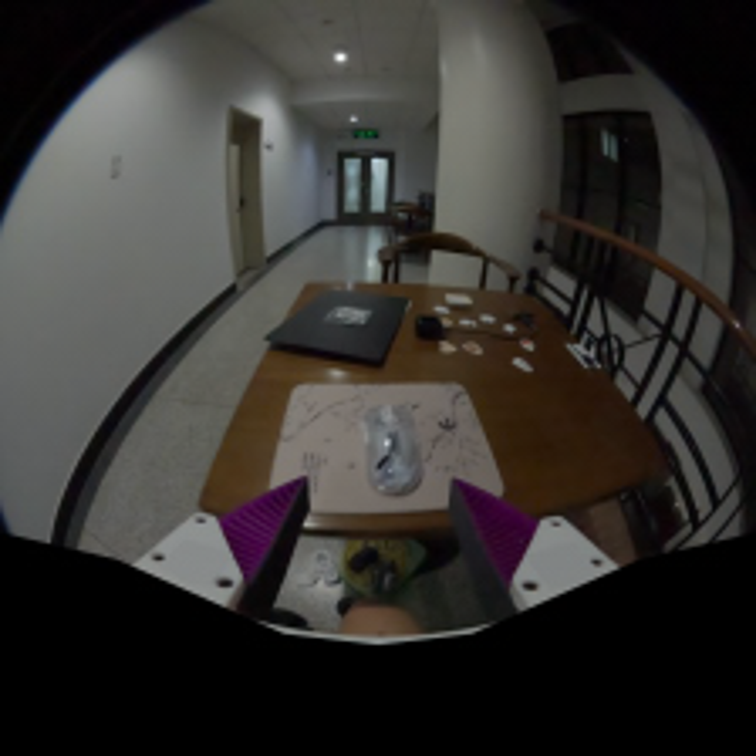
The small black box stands 3cm high.
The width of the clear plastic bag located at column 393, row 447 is 6cm.
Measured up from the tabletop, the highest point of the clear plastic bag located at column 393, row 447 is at 3cm.
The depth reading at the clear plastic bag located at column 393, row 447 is 32cm.
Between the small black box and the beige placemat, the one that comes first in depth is the beige placemat.
